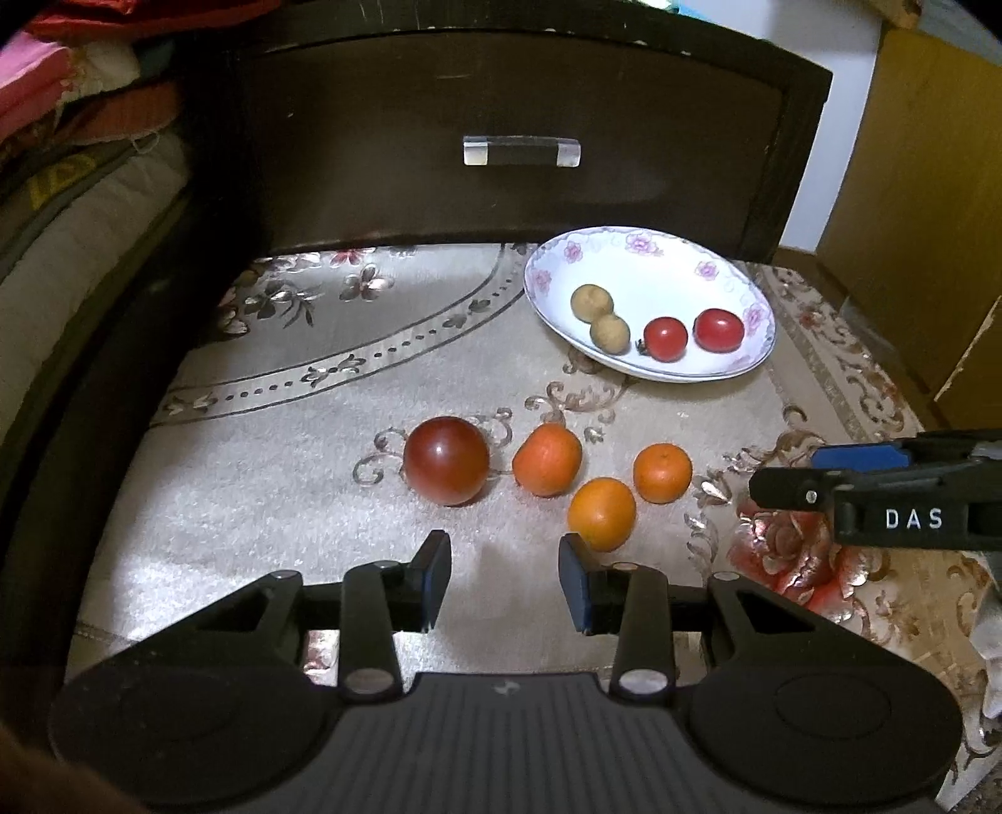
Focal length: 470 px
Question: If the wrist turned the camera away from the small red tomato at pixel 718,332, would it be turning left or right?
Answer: Left

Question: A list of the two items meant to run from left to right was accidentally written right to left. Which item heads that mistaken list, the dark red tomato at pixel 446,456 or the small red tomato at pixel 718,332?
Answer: The small red tomato

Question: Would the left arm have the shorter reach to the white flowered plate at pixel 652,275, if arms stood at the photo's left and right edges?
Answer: No

